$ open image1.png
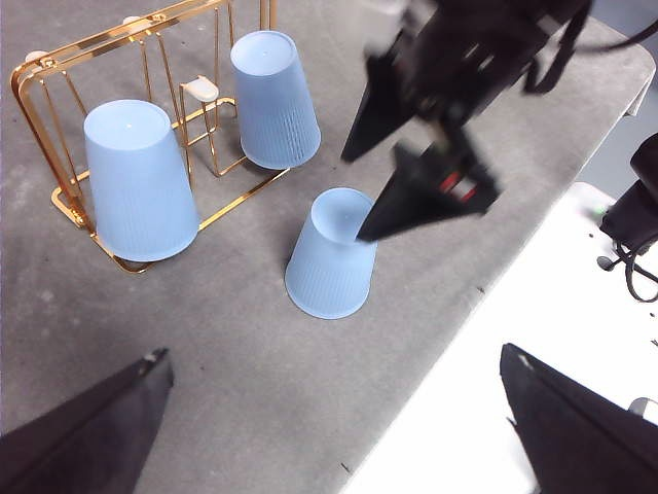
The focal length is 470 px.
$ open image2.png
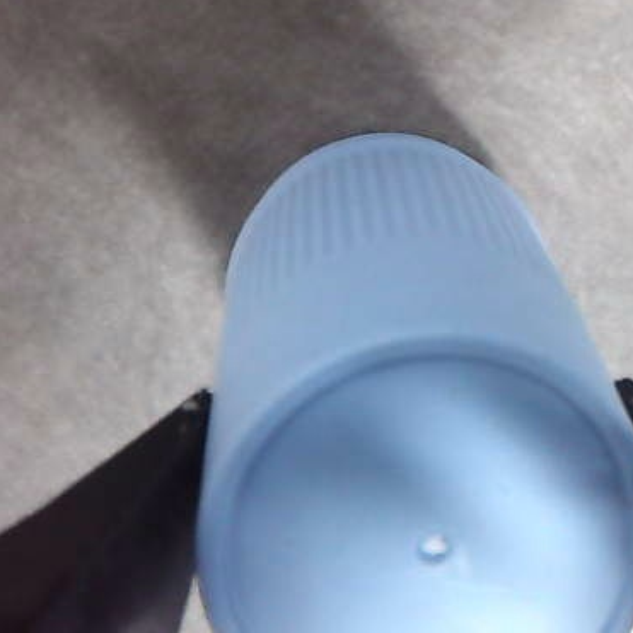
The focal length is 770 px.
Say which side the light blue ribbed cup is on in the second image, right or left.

Right

